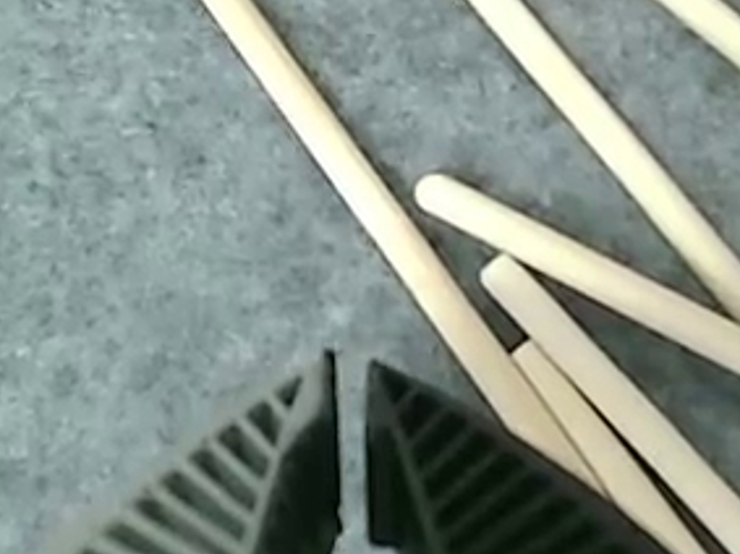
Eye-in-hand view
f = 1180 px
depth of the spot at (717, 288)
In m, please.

0.159

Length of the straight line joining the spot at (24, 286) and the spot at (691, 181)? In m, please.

0.098

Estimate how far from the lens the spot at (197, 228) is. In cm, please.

17.5

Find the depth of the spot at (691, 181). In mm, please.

163

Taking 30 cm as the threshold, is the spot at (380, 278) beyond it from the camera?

No

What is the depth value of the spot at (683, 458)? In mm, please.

155

